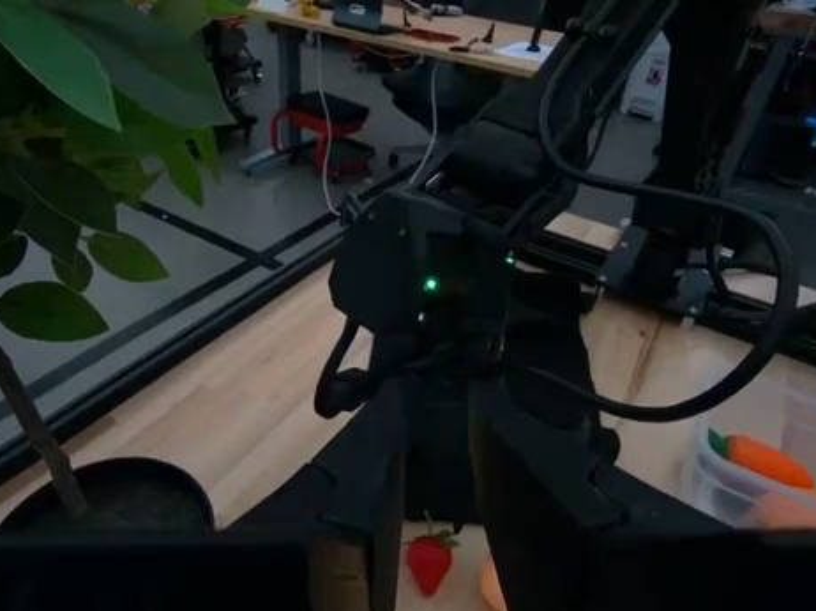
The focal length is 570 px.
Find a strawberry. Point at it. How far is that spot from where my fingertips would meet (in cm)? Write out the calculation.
Where the fingertips would meet: pixel (440, 423), depth ≈ 11.0 cm
Strawberry: pixel (428, 548), depth ≈ 39.7 cm
Ahead = object depth - fingertip depth = 39.7 - 11.0 = 28.7 cm
Right of the fingertips ≈ 1.9 cm
Down from the fingertips ≈ 13.8 cm
Straight-line distance = sqrt(ahead^2 + right^2 + down^2) = sqrt(28.7^2 + 1.9^2 + 13.8^2) = 31.9 cm
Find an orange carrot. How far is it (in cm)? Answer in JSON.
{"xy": [746, 451], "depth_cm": 47.1}
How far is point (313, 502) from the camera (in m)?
0.06
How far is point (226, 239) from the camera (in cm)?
244.8
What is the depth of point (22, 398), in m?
0.23
